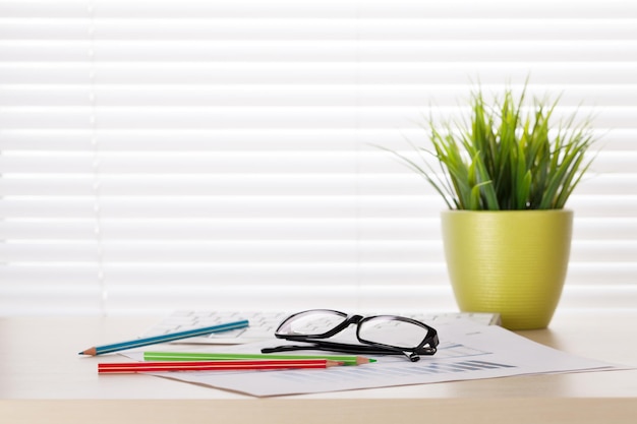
depth of the green pencil at pixel column 245, row 356
Round it. Spell it out.
Thirty-nine inches
What is the depth value of the blue pencil at pixel column 163, row 338? Round it. Spell it out.
Forty-two inches
Can you tell how far the eyeglasses is from the camera? Round it. Spell it out.
Forty-two inches
In three-dimensional space, how far apart are the eyeglasses at pixel column 365, row 334 and the green ceramic pot at pixel column 509, row 262? Round it. Spell it out.
Eight inches
